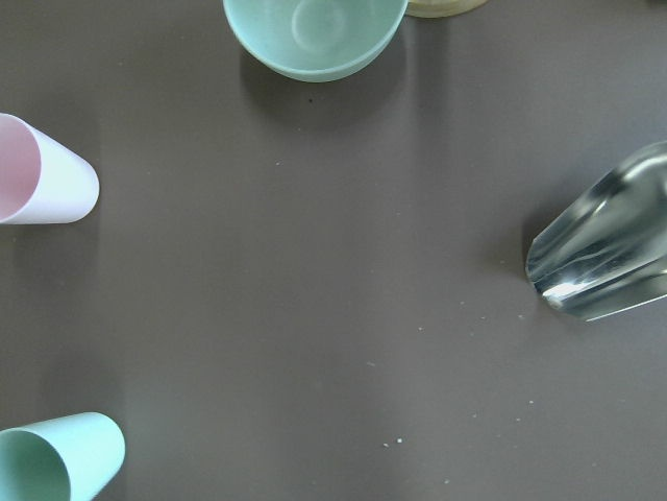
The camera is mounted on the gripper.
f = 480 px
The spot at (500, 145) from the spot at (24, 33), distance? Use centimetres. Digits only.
42.2
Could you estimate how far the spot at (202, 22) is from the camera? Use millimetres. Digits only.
407
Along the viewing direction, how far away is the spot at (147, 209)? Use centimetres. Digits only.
40.2
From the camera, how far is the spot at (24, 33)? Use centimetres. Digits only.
42.6
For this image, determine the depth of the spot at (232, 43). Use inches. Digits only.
15.9
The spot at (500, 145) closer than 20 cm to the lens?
No
